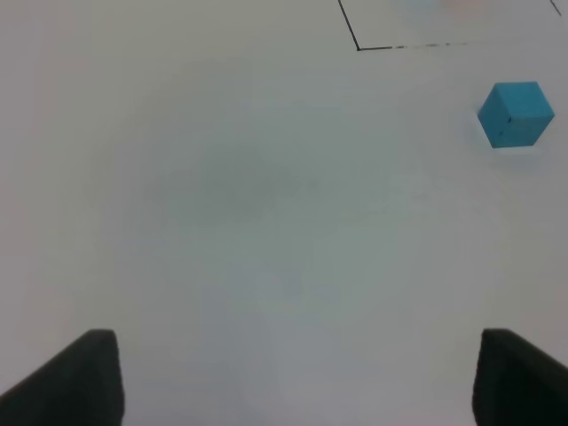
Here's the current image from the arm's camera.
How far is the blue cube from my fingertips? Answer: 0.339 m
